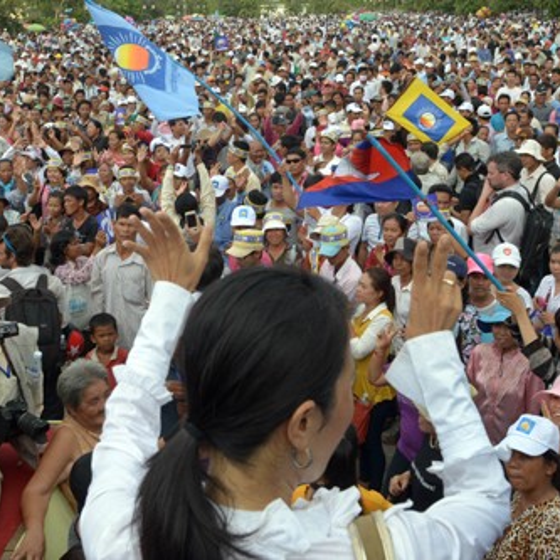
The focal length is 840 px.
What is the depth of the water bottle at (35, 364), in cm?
429.1
